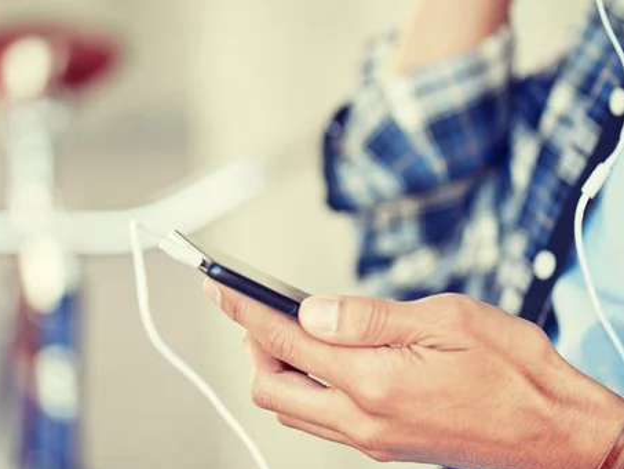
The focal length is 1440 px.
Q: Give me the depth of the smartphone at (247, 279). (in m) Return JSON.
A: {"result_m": 0.582}
